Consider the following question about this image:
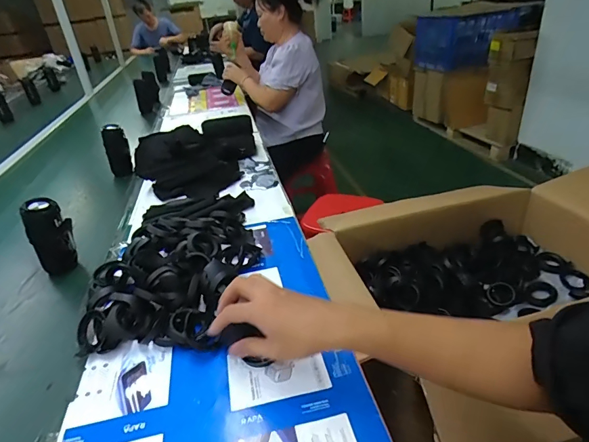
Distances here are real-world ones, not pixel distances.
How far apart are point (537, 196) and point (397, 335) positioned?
75.6 centimetres

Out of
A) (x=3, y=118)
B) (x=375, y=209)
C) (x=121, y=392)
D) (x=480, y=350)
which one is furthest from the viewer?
(x=3, y=118)

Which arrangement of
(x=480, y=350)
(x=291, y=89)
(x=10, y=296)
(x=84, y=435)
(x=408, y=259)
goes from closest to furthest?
(x=480, y=350) < (x=84, y=435) < (x=10, y=296) < (x=408, y=259) < (x=291, y=89)

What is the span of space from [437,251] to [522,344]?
616 mm

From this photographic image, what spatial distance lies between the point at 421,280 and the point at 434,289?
0.111ft

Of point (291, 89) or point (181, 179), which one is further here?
point (291, 89)

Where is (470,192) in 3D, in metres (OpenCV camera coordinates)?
(0.482, -0.077, 1.053)

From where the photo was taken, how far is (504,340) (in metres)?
0.41

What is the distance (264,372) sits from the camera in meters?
0.52

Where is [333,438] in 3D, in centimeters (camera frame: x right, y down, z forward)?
(4.4, 24.6, 43.4)

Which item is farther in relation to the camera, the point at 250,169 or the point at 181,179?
the point at 250,169

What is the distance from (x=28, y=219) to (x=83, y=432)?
0.45 m

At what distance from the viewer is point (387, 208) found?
43.06 inches

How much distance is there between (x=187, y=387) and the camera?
1.654 feet

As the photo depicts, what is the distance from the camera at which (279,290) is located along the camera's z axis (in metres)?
0.48

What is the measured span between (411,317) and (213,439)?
0.27m

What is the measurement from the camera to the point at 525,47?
236.8 centimetres

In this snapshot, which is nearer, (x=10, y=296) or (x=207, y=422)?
(x=207, y=422)

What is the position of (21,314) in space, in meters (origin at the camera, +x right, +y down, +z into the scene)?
(-0.487, 0.166, 0.684)

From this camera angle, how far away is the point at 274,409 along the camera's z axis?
0.47 metres

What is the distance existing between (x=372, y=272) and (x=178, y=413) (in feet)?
1.88

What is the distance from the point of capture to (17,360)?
1.964ft

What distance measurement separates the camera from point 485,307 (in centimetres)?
84.5
